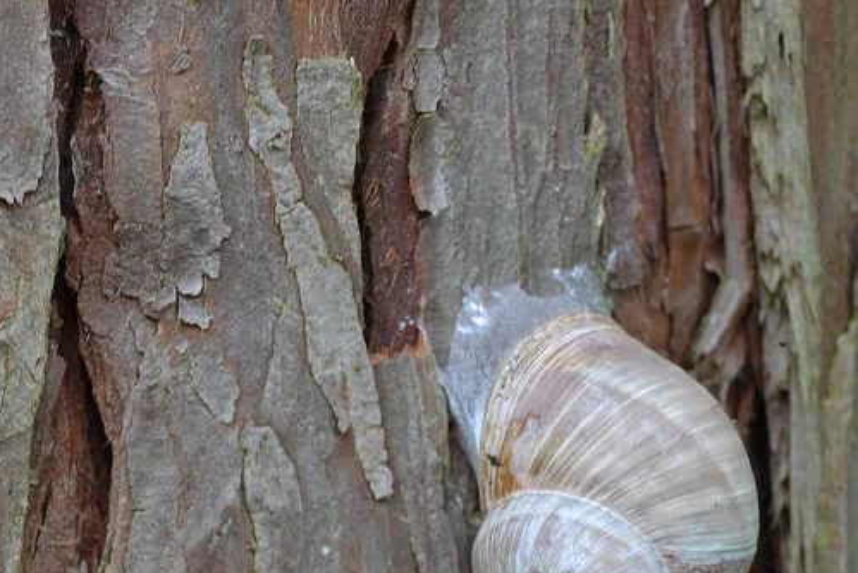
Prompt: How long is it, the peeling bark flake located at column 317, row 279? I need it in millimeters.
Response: 54 millimetres, roughly.

